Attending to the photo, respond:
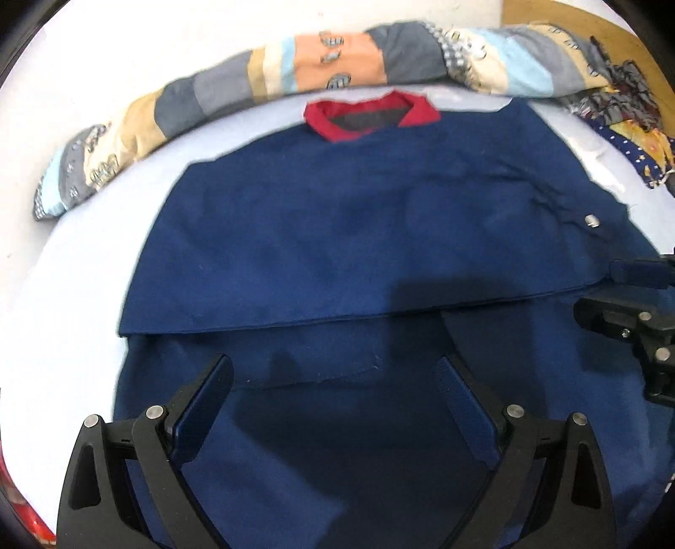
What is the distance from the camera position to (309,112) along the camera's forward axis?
29.7cm

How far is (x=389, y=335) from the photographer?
13.4cm

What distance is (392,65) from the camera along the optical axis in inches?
14.03

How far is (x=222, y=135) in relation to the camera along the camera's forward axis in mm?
363

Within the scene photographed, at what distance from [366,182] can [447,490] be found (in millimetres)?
218

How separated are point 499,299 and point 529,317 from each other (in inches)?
0.95

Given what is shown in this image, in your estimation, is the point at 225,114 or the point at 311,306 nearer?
the point at 311,306

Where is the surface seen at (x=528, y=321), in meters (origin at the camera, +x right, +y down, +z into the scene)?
(0.116, 0.024, 0.123)

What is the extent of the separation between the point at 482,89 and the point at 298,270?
0.561 metres

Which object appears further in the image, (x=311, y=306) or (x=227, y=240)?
(x=227, y=240)

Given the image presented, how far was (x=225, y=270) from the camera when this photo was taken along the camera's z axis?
17.1 centimetres

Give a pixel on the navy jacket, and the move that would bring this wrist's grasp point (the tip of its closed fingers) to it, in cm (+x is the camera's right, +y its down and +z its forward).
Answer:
(359, 237), offset (1.5, -6.4, 3.8)

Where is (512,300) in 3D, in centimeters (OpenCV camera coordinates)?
(10.8, 1.1, 13.1)

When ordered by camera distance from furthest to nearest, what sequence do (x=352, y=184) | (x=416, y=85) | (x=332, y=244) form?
(x=416, y=85) → (x=352, y=184) → (x=332, y=244)

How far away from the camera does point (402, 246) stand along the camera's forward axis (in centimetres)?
15.9

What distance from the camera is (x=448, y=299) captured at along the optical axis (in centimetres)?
13.7

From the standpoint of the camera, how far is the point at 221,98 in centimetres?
37.6

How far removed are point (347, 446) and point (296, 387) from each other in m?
0.040
